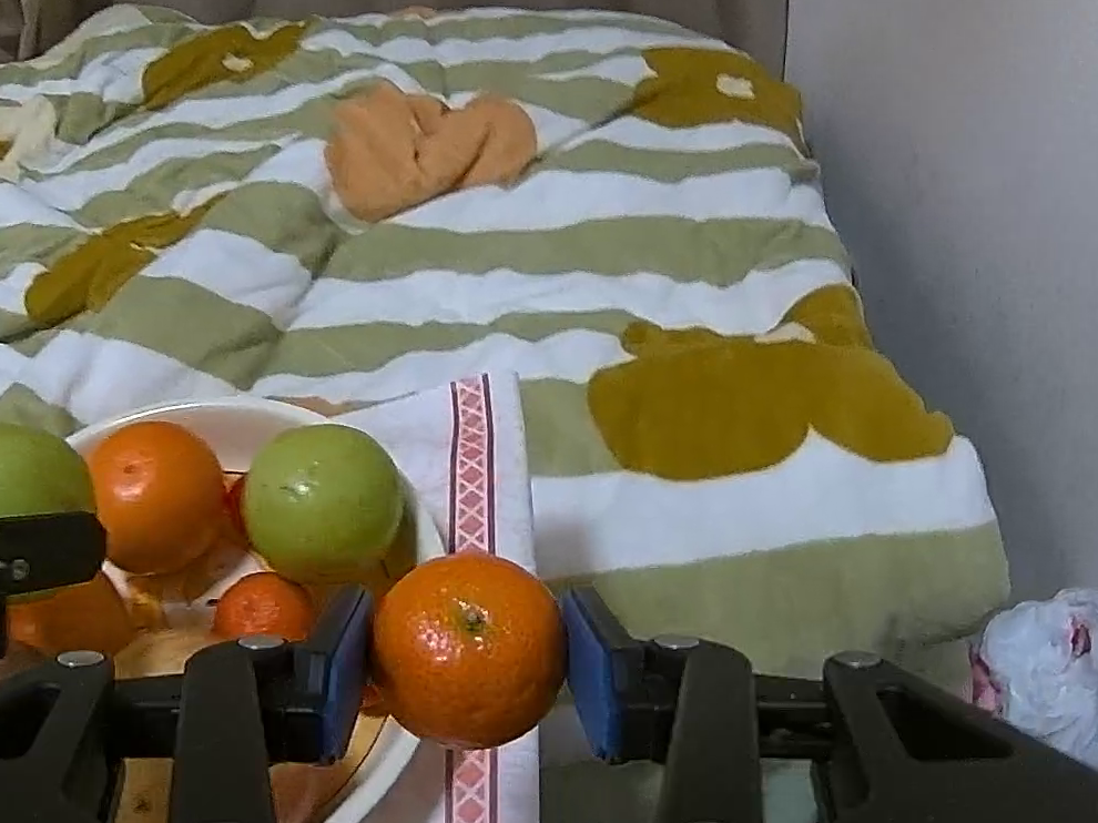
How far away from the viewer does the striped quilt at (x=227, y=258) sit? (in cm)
69.2 cm.
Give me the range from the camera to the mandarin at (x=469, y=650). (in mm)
123 mm.
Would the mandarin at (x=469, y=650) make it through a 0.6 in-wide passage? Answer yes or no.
No.
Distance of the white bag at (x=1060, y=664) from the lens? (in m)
0.498 m.
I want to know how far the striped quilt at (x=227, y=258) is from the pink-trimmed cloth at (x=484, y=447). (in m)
0.425 m.
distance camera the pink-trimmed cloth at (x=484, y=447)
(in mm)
353 mm.
